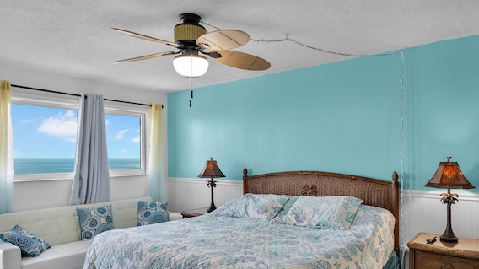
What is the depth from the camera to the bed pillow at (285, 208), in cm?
367.8
